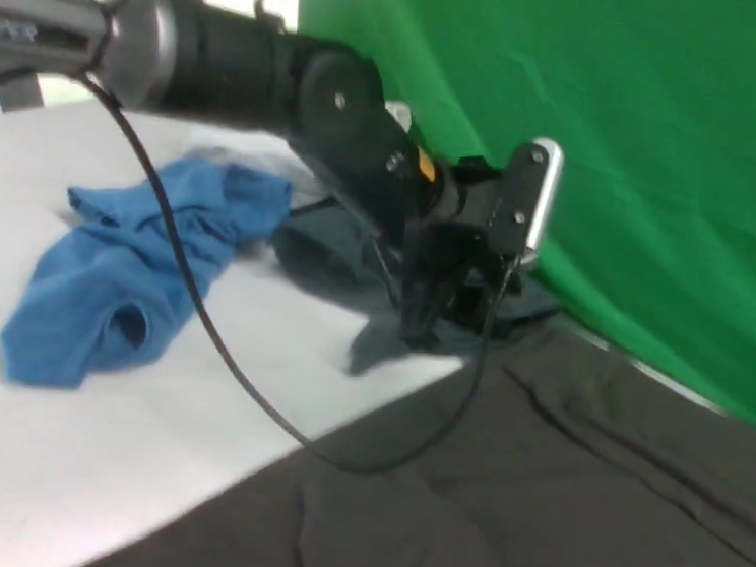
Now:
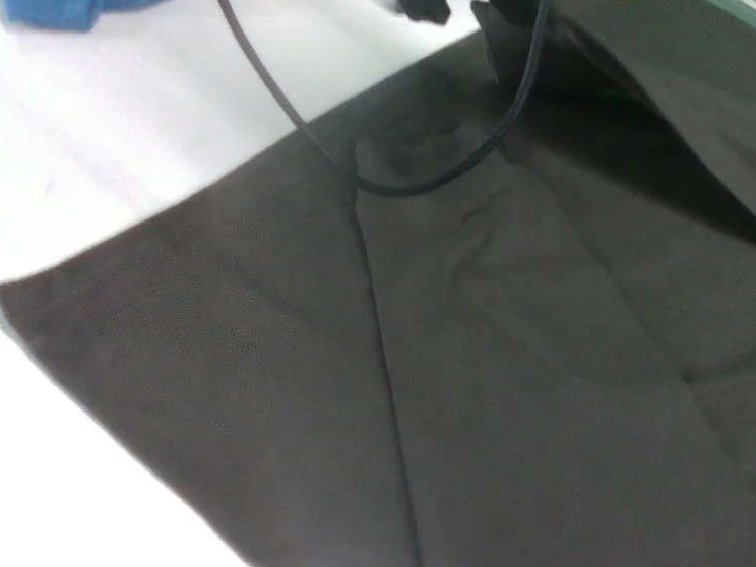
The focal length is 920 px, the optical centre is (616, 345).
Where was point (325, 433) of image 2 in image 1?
out of view
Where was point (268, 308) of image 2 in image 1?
out of view
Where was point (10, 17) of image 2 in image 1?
[9, 377]
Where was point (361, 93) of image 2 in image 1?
[311, 442]
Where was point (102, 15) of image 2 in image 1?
[90, 376]
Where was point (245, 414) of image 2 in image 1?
out of view
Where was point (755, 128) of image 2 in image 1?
[650, 469]
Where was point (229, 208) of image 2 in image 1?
[184, 543]
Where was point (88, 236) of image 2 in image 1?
out of view
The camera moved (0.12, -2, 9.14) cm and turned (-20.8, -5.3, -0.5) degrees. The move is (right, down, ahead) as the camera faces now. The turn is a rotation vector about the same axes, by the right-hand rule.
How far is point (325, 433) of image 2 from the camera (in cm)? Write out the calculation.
Match in image 1: out of view, so can't triangulate
Depth by eye ~ 45.8 cm
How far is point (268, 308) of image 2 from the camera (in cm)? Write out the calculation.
Match in image 1: out of view, so can't triangulate
Depth by eye ~ 49.3 cm
